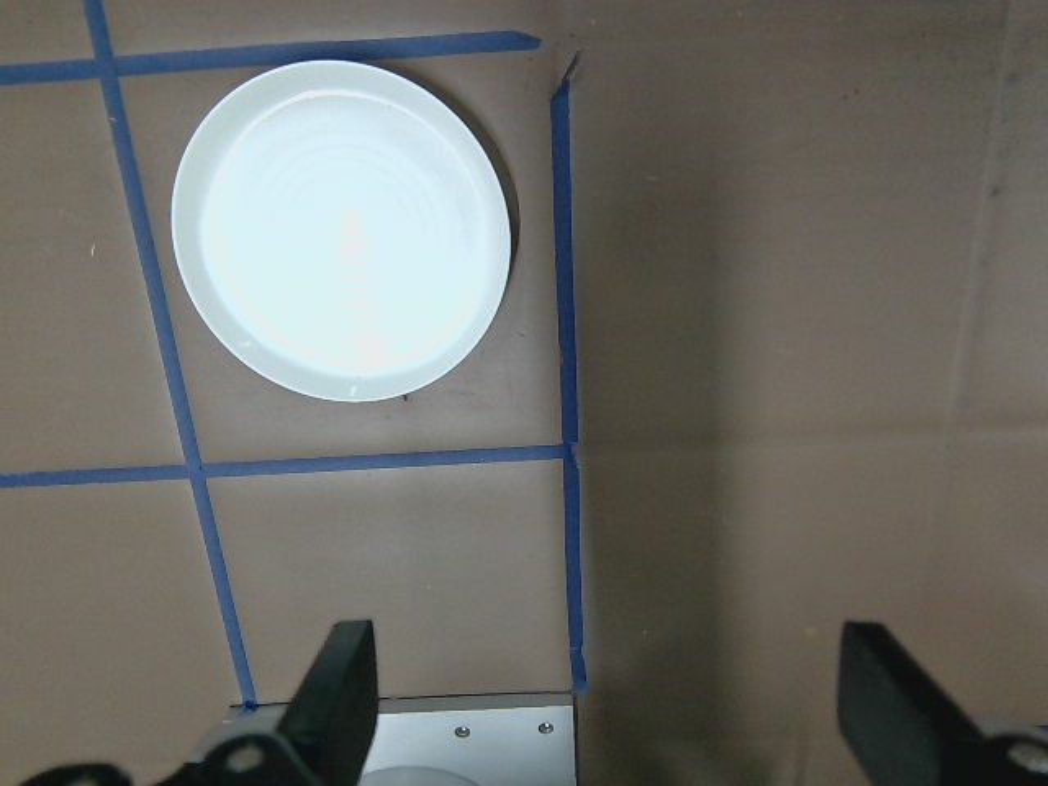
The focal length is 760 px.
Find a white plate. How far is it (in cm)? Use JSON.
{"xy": [339, 221], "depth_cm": 42.5}
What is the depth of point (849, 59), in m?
0.398
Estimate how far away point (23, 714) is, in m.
0.549
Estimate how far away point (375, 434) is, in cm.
47.2
